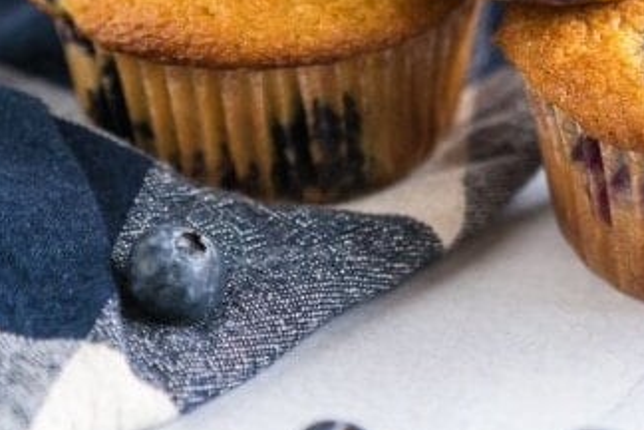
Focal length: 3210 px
**Could you estimate how far the loose blueberry at <175, 273> is from the camera? In inches, please.**
16.8 inches.

**What's the depth of the point at <112, 62> in this frame? In inches, please.**
18.4 inches.

**Length of the straight line joining the point at <112, 62> and the loose blueberry at <175, 273>? In inches, please.**
1.9 inches.

**what is distance of the point at <436, 178> to the camera
In inches, please.**
18.5 inches.

**What's the z-distance of the point at <448, 289> from the camera? In inches, please.**
17.8 inches.

**Please determine how far apart the point at <485, 257> and the point at <448, 289> are. In inches, please.**
0.4 inches.

**Range to the point at <485, 257>? In inches, please.**
18.1 inches.

